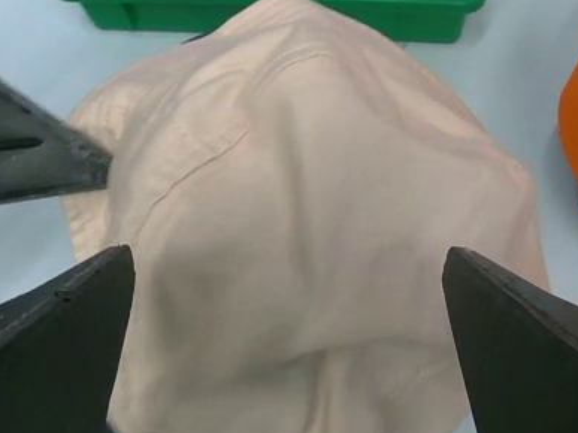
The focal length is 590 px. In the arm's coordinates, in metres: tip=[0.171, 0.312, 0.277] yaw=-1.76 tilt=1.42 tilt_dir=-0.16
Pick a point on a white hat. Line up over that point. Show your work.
White hat: pixel (300, 176)
Spot straight below the gripper: (296, 282)
Error right in the image ≈ 0.003 m
Error up in the image ≈ 0.026 m
Image right, in the arm's axes = (cos(yaw), sin(yaw)) = (cos(-1.76), sin(-1.76)) = (-0.188, -0.982)
Image up, in the arm's axes = (-sin(yaw), cos(yaw)) = (0.982, -0.188)
Move = error right × image right + error up × image up = 0.003 × (-0.188, -0.982) + 0.026 × (0.982, -0.188) = (0.025, -0.008) m
Target = tip + move = (0.171, 0.312) + (0.025, -0.008) = (0.196, 0.304) m
Length of the move = √(0.025² + (-0.008)²) = 0.026 m
Lined up before the move (within 0.02 m)? 0.026 ≥ 0.02, so no
